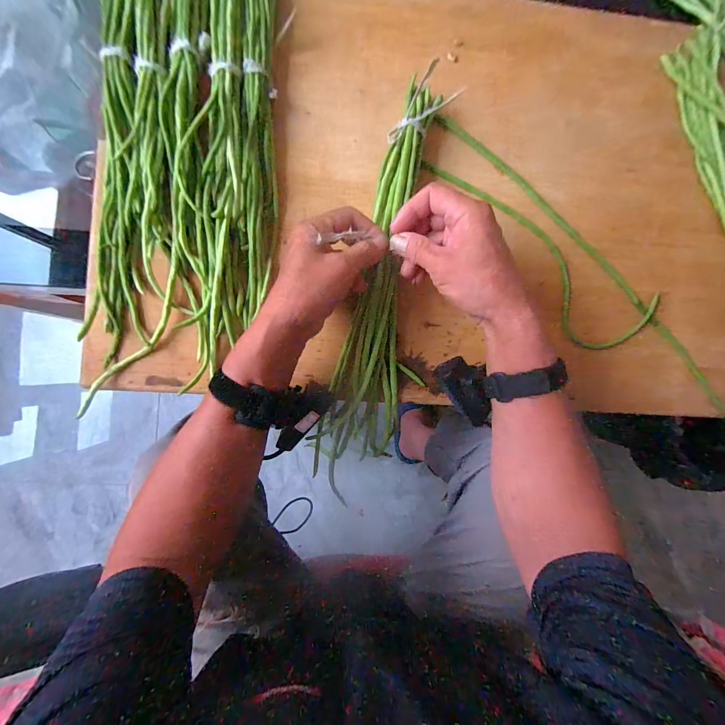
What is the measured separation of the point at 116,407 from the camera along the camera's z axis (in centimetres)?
80.8

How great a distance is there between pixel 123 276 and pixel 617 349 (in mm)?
579

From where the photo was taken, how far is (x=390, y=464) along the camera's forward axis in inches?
32.83

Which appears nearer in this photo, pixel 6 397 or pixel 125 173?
pixel 125 173

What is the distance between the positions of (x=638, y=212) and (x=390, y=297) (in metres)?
0.34

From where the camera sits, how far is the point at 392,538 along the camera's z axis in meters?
0.82

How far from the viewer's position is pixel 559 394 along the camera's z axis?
0.27 metres

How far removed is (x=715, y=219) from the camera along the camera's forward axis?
1.345 feet

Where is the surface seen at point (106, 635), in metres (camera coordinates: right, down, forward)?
(-0.165, 0.175, 0.212)

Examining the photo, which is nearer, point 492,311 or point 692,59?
point 492,311

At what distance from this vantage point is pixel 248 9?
35.8 cm

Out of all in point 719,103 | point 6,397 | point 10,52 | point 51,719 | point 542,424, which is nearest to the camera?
point 51,719

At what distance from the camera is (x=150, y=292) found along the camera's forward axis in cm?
36.5

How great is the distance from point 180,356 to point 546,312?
43.5 centimetres

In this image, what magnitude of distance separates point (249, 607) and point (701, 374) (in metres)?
0.61

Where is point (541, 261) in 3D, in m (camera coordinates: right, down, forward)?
(0.214, -0.120, 0.395)

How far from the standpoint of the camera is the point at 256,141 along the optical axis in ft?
1.18

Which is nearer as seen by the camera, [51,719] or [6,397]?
[51,719]

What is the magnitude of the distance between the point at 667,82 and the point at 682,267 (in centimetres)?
23.0

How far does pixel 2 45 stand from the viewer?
329 mm

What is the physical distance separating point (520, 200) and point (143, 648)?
0.55 m

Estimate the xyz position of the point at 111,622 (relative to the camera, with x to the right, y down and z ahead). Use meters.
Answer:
(-0.165, 0.171, 0.218)

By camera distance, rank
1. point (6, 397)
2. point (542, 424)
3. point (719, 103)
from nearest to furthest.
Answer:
point (542, 424) → point (719, 103) → point (6, 397)
